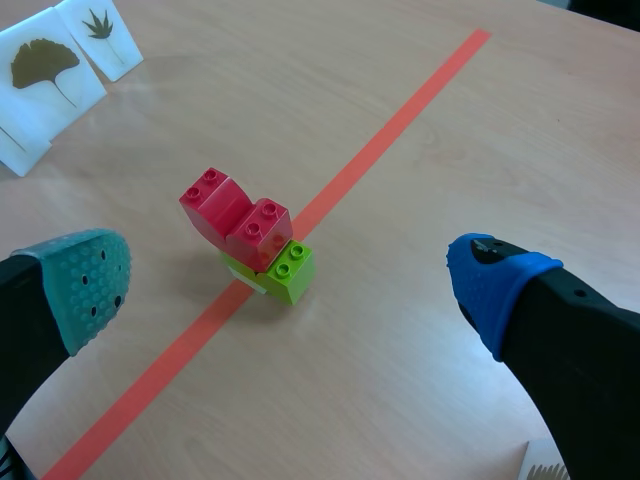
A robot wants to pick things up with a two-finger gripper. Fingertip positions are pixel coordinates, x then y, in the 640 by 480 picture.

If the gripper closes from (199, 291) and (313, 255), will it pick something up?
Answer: No

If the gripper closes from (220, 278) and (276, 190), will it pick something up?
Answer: Yes

